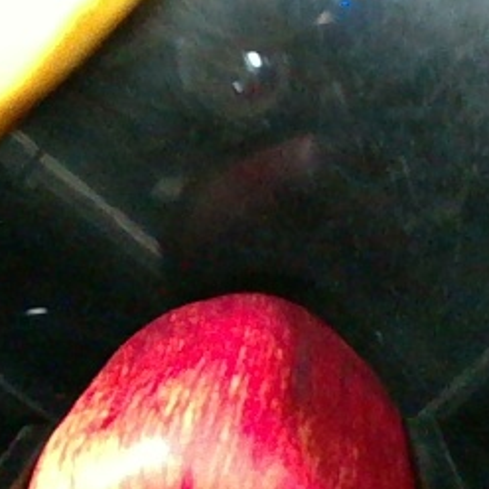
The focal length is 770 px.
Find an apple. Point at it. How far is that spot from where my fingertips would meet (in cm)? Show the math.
Where the fingertips would meet: pixel (234, 453), depth ≈ 16.4 cm
Apple: pixel (225, 482), depth ≈ 11.2 cm
Ahead = object depth - fingertip depth = 11.2 - 16.4 = -5.2 cm
Right of the fingertips ≈ 0.2 cm
Down from the fingertips ≈ -1.6 cm
Distance = sqrt(ahead^2 + right^2 + down^2) = sqrt((-5.2)^2 + 0.2^2 + (-1.6)^2) = 5.4 cm
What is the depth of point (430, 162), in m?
0.172
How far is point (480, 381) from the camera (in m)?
0.189
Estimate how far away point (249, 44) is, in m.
0.168
